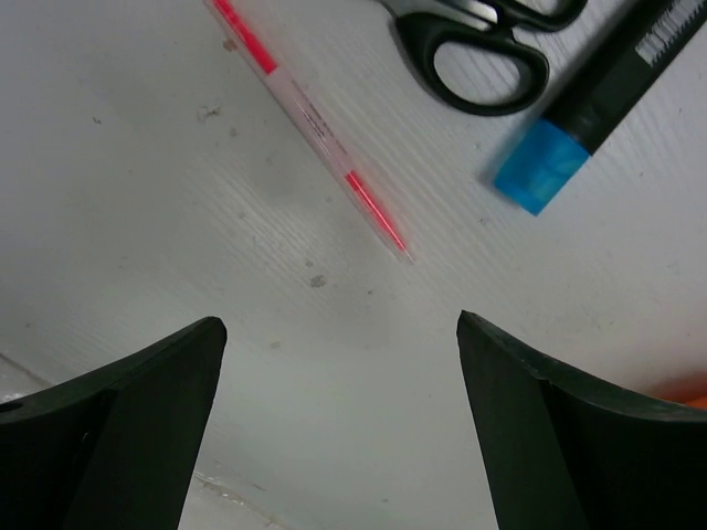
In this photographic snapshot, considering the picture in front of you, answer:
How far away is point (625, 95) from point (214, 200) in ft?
0.56

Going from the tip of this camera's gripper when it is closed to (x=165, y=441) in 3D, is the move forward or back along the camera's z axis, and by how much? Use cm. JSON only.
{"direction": "back", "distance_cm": 4.6}

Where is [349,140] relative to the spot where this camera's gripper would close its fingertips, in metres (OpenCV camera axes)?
(0.003, -0.072, 0.034)

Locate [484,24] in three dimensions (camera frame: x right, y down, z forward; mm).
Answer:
(47, -90, 159)

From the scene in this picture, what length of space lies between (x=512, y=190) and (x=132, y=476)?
6.44 inches

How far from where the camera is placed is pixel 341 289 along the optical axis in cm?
21.8

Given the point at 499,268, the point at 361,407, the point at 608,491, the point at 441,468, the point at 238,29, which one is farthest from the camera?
the point at 441,468

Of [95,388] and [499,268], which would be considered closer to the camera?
[95,388]

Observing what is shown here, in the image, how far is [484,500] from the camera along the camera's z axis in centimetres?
30.4

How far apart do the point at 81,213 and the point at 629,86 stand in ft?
0.76

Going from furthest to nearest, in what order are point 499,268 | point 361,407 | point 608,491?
point 361,407 → point 499,268 → point 608,491

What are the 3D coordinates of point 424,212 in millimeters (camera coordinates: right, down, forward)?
(31, -25, 199)

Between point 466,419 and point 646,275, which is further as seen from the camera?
point 466,419

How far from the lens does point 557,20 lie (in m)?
0.16

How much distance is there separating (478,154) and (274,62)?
9.1 centimetres

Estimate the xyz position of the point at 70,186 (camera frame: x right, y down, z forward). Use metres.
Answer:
(-0.125, -0.036, 0.190)

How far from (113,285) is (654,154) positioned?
25.8 centimetres

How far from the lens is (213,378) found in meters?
0.14

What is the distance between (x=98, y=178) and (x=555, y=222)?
0.676ft

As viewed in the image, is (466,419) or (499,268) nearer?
(499,268)

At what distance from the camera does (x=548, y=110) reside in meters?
0.17

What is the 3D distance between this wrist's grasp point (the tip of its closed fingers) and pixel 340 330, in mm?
82

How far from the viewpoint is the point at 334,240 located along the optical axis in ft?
0.67

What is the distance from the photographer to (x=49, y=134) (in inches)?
7.05

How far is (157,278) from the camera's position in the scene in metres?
0.21

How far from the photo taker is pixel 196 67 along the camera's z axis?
0.17m

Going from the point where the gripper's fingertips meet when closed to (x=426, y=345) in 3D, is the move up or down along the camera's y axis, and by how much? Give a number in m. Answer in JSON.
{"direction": "down", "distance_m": 0.022}
